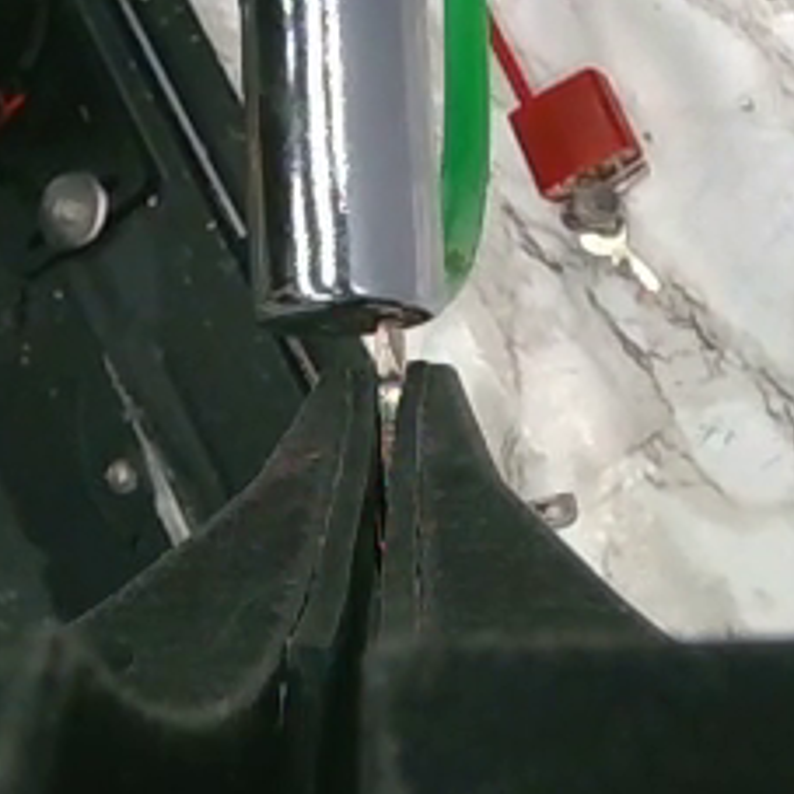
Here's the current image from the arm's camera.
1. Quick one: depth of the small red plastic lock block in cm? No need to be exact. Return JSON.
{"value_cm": 43}
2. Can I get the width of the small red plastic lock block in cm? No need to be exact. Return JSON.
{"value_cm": 3}
